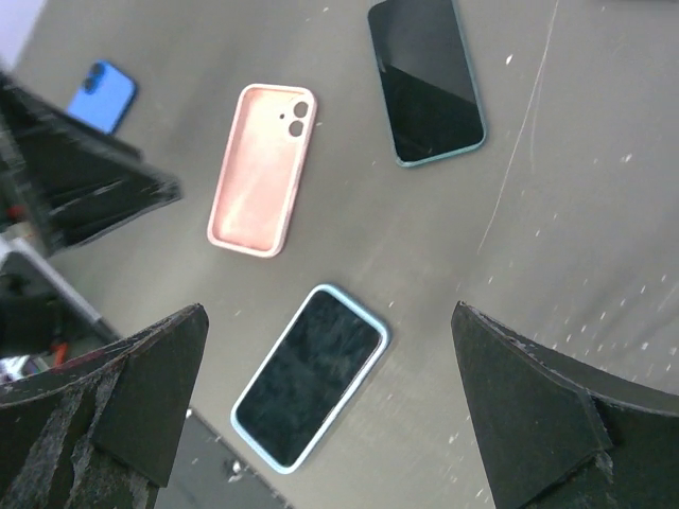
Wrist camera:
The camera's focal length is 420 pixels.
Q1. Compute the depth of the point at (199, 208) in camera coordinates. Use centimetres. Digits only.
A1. 40.2

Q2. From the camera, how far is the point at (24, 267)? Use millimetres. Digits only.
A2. 463

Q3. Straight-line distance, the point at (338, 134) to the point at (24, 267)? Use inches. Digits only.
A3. 15.2

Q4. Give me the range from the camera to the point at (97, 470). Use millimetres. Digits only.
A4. 81

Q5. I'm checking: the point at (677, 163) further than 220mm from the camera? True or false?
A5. True.

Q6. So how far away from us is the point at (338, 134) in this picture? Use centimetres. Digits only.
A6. 36.1

